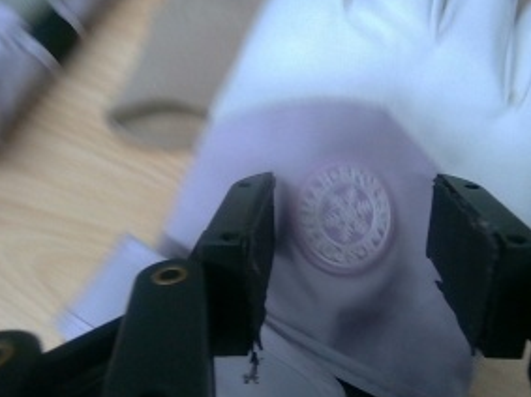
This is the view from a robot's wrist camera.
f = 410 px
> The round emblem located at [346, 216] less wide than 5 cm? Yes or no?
yes
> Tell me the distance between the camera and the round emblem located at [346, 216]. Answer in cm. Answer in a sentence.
The depth is 10.2 cm.
